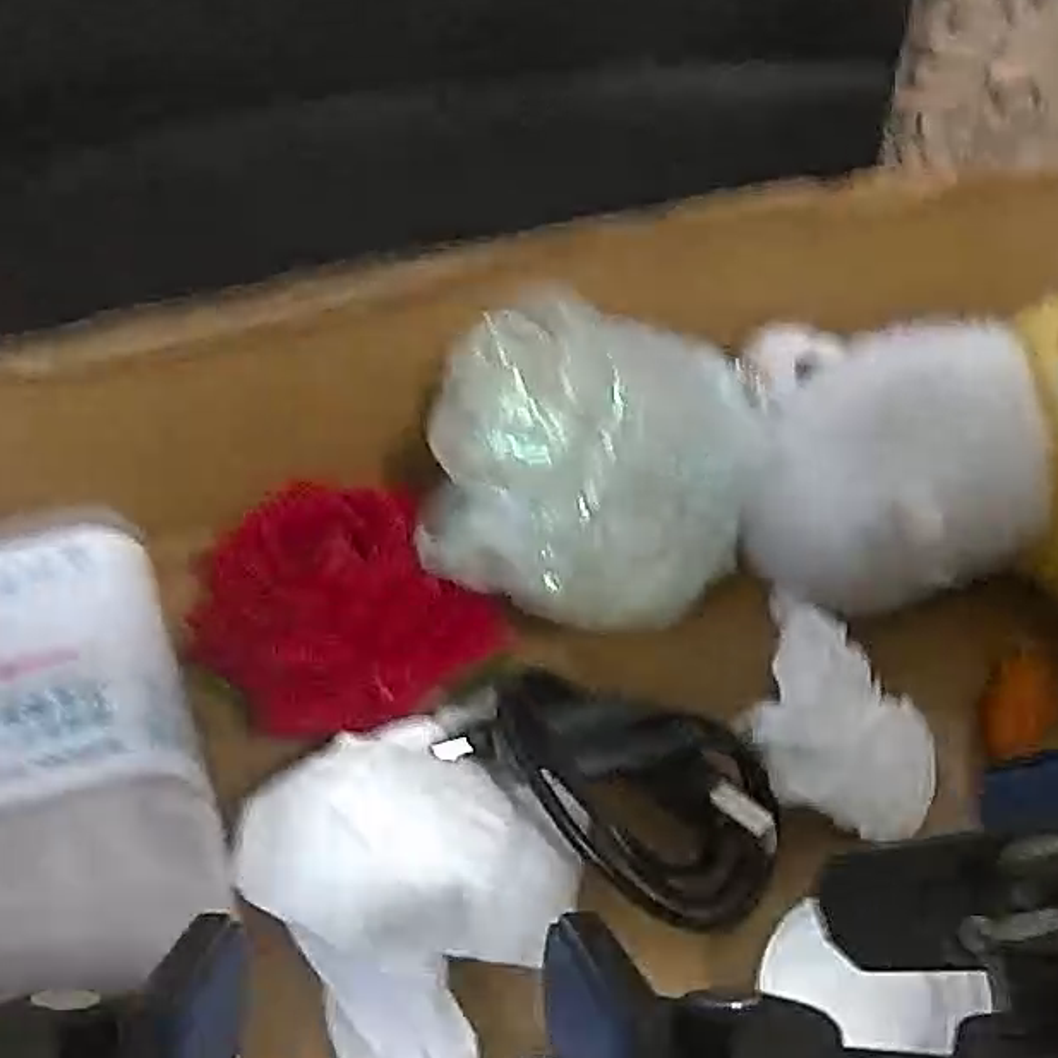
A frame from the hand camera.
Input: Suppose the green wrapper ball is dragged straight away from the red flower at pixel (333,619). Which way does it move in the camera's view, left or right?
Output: right
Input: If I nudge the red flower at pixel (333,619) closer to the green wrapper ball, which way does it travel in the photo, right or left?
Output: right
